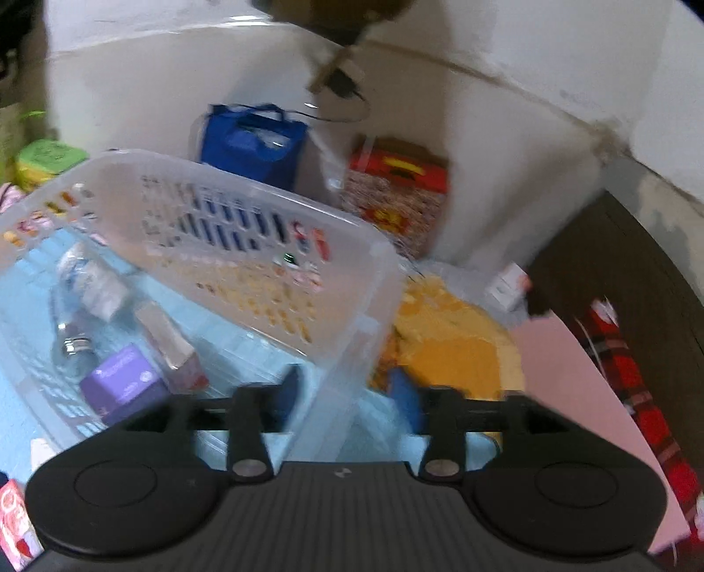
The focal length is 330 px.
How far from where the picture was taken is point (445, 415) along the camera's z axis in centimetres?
7.7

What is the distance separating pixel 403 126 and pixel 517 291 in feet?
1.85

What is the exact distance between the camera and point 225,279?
0.23m

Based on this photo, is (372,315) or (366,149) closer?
(372,315)

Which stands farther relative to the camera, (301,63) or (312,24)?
(301,63)

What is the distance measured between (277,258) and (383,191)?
0.66m

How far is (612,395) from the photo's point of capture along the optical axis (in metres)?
0.45

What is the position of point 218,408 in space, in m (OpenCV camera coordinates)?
(-0.033, 0.029, 0.075)

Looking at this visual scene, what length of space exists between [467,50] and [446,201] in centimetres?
42.8

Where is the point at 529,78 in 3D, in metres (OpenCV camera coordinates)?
(0.449, -0.540, 0.587)

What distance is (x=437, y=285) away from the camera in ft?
2.51

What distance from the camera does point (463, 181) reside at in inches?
32.29

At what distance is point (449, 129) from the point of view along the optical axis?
0.72 metres

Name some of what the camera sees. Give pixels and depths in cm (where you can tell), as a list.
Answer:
- pinkish carton (170, 346)
- basket (247, 247): 20.7 cm
- purple box (123, 387)
- clear bottle (84, 304)

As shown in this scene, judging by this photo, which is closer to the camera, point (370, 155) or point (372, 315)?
point (372, 315)

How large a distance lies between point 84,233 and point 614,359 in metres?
0.86

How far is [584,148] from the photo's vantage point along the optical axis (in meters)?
0.68

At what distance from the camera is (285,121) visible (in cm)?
70.0
